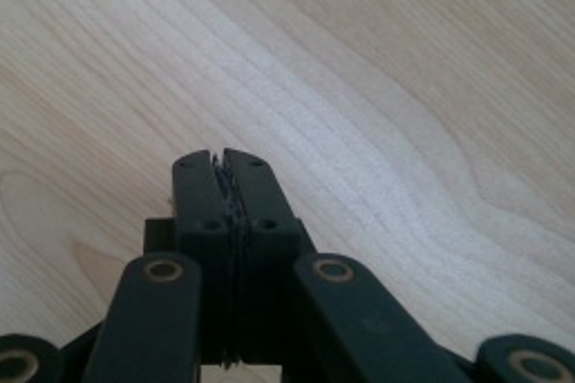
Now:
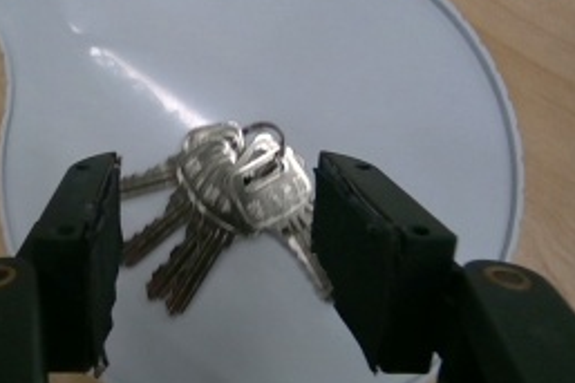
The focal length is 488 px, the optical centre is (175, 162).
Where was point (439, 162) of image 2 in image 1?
out of view
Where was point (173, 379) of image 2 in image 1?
out of view
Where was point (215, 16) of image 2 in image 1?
out of view
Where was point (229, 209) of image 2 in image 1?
out of view
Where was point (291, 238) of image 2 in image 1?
out of view
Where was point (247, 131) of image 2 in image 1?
out of view
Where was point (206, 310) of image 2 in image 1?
out of view
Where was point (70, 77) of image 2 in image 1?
out of view
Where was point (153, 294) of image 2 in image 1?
out of view
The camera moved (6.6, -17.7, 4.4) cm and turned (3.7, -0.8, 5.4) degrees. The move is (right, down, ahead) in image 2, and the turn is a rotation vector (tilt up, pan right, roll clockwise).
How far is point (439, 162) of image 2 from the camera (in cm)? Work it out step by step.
In image 1: out of view, so can't triangulate
Depth ≈ 15.5 cm
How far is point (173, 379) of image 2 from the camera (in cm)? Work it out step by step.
In image 1: out of view, so can't triangulate
Depth ≈ 14.9 cm
